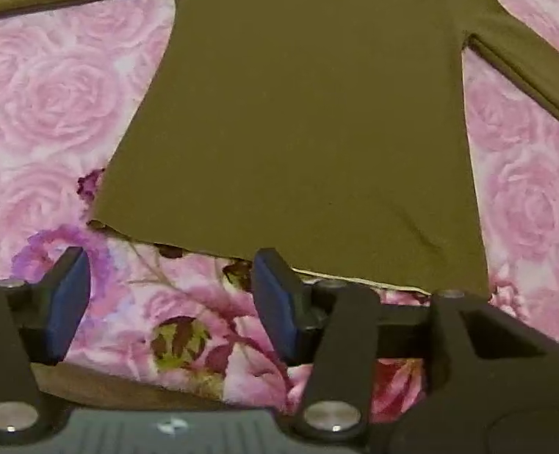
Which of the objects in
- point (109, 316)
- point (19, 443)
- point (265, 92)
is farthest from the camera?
point (265, 92)

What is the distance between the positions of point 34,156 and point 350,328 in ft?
1.59

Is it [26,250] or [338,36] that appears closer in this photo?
[26,250]

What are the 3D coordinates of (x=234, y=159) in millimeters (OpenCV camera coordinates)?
(-44, -66, 534)

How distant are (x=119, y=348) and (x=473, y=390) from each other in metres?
0.42

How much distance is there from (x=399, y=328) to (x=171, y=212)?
1.395ft

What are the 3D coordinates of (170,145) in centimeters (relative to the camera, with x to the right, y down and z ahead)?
(-10.7, -8.0, 52.4)

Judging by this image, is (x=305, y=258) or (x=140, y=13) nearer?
(x=305, y=258)

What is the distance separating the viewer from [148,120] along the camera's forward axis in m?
0.53

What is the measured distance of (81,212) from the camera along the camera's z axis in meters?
0.49

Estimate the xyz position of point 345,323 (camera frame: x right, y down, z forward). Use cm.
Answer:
(1.2, 1.7, 9.3)

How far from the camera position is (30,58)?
53.9 centimetres

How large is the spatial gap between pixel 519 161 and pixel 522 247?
4.27 inches

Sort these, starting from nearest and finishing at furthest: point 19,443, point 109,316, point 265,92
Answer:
point 19,443 → point 109,316 → point 265,92

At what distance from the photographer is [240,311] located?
1.589 ft

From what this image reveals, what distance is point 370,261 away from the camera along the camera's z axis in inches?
20.67

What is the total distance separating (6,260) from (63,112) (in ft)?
0.55

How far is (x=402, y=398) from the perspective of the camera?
0.48 metres

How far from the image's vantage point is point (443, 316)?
0.09 metres

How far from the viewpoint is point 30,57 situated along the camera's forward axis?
53.9 cm

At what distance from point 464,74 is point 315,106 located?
0.707ft

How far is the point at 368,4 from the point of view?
64.9cm
